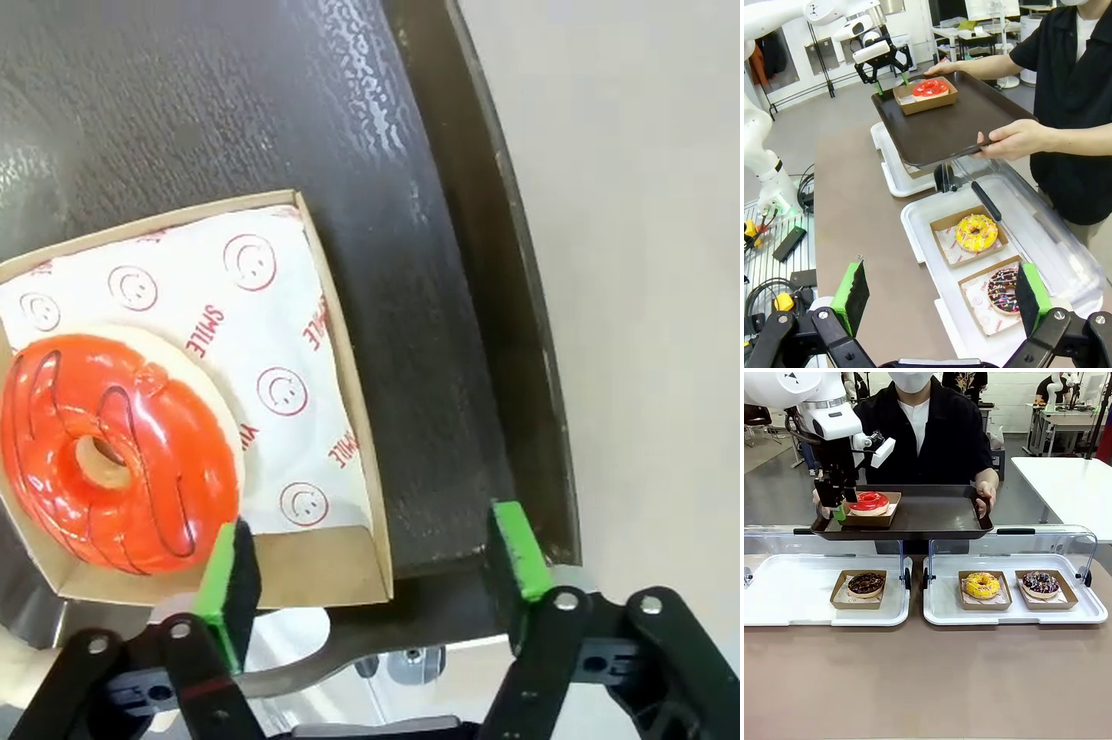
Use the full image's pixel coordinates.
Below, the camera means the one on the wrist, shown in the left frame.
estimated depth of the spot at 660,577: 48.0cm
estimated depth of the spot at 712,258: 37.2cm
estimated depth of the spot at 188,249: 15.3cm
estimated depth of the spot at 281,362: 16.2cm
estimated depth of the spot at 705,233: 36.6cm
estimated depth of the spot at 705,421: 41.9cm
